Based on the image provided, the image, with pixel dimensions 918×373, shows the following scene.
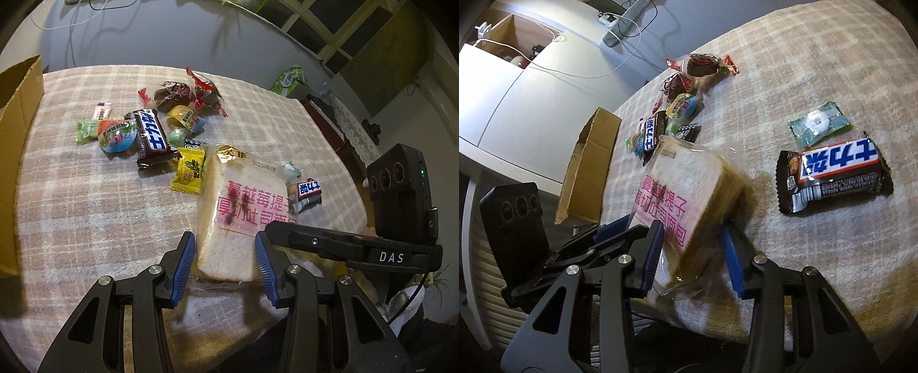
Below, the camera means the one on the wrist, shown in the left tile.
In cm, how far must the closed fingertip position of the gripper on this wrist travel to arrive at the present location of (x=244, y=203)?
2.9

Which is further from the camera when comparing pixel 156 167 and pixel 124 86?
pixel 124 86

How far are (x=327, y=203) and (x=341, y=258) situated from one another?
20.4 cm

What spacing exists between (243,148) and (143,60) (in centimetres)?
63.9

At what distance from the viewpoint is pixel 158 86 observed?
186mm

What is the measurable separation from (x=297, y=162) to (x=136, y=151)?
24.0cm

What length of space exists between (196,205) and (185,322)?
10.1cm

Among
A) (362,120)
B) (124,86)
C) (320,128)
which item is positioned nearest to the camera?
(124,86)

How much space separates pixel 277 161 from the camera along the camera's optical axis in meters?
0.25

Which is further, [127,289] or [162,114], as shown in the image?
[162,114]

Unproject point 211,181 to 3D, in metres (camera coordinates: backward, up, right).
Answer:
(-0.134, 0.007, -0.012)

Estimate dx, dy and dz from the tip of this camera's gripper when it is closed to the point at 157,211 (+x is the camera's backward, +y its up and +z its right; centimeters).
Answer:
(-0.5, 1.8, -5.6)

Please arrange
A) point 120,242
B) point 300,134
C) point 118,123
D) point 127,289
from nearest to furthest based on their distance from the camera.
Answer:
point 127,289, point 120,242, point 118,123, point 300,134

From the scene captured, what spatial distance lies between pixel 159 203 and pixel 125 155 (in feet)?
0.20

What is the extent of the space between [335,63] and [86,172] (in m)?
2.50

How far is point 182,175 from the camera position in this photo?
0.499 feet

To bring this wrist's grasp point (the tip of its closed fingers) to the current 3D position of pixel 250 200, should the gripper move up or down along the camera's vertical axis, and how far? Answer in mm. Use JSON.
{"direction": "up", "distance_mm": 27}

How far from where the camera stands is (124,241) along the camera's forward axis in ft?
0.36

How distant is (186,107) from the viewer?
19.5 cm

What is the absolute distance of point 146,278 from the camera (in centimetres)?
6.7

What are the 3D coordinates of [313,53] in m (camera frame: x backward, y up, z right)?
(-0.683, 0.783, 0.495)

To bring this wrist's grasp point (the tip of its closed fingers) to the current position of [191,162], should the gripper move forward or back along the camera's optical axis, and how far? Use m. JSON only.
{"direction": "forward", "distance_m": 0.029}

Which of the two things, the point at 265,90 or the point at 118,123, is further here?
the point at 265,90

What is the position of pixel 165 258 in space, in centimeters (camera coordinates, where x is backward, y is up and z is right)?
(-8.6, -3.7, -3.2)

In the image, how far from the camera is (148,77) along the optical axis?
8.59 inches

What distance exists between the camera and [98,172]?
0.409 ft

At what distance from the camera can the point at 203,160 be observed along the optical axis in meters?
0.17
